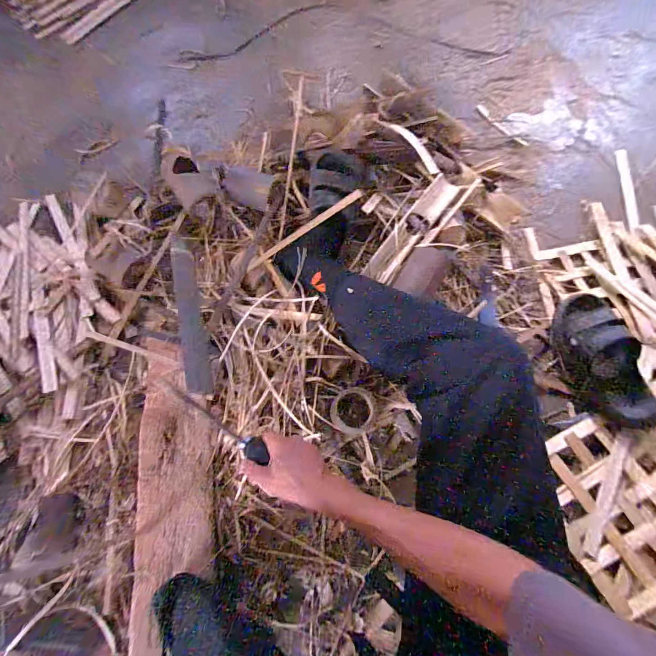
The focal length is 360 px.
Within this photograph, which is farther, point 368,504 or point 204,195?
point 204,195

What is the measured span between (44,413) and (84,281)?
25.4 cm

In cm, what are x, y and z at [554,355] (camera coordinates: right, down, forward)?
(43.3, 5.2, 72.0)

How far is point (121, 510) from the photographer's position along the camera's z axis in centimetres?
57.0

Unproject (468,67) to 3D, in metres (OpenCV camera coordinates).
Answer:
(0.380, -0.715, 1.005)

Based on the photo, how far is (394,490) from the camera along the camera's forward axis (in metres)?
0.630

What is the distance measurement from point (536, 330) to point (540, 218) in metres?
0.279

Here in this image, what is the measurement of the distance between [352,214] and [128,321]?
50.1 cm

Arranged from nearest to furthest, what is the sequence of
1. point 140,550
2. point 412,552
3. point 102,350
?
point 140,550 → point 412,552 → point 102,350

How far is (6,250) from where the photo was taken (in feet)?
2.264

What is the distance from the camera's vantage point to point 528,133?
0.940 metres

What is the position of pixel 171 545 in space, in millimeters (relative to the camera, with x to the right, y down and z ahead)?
(-238, 330, 535)

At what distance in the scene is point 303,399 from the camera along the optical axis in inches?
24.47

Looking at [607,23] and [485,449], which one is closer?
[485,449]

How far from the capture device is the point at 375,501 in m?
0.621

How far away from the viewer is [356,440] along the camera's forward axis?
641mm

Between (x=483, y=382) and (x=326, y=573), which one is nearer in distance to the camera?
(x=326, y=573)

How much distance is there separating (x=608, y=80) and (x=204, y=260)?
116.1cm

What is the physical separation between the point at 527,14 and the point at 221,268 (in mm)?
1198

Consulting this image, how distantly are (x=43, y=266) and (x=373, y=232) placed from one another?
68.1 cm

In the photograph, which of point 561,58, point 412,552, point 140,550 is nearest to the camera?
point 140,550

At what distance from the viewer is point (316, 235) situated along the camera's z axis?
27.67 inches

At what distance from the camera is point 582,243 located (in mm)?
812
